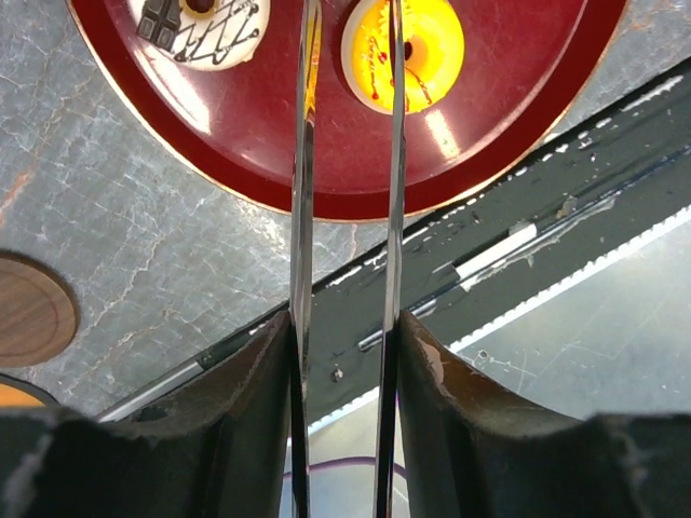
Q1. Under 2 inches from the camera, the surface at (x=257, y=493)? Return a boolean.
A1. false

Q2. Under 30 inches from the camera, the surface at (x=622, y=301)? Return a boolean.
A2. true

Q3. Under 20 inches from the camera, the surface at (x=274, y=166)? Return a boolean.
A3. true

Q4. Under 22 inches from the camera, the surface at (x=677, y=244)? Return a boolean.
A4. true

Q5. Under 16 inches from the camera, the surface at (x=263, y=81)? Return a boolean.
A5. true

Q6. Under 20 inches from the camera, the surface at (x=550, y=118)? Return a boolean.
A6. true

